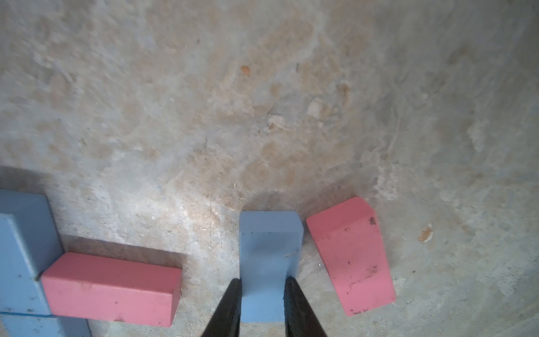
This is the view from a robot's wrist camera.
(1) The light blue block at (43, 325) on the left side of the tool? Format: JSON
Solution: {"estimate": true}
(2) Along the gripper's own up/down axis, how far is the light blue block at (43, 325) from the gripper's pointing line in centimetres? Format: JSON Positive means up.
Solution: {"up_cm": -2.5}
